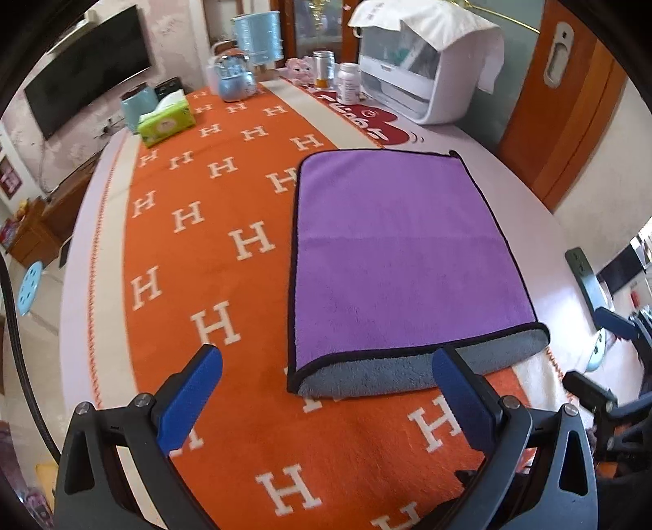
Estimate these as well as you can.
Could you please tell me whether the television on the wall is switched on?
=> No, its screen is dark.
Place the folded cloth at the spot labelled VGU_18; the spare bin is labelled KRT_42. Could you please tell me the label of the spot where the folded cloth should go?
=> The folded cloth should go at the spot labelled VGU_18.
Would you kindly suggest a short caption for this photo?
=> Cloth laid out on a dining table
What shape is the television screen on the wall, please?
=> Rectangular
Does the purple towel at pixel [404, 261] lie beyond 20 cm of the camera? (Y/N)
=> Y
